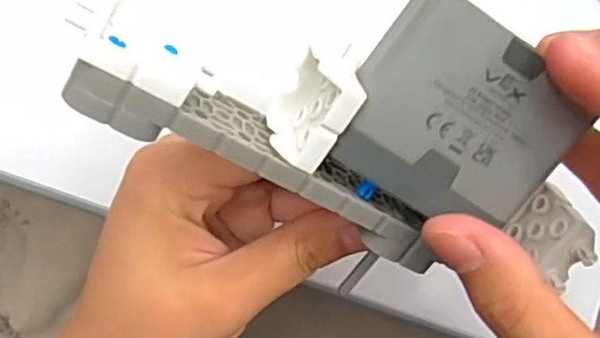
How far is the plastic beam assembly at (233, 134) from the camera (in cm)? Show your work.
Edge pixels: (64, 86), (434, 262)
True size ≈ 10.8 cm
Apparent size = √((434 - 64)² + (262 - 86)²) = 410 px
Focal length ≈ 640 px
Depth = focal length × true size / apparent size = 640 × 10.8 / 410 = 16.9 cm
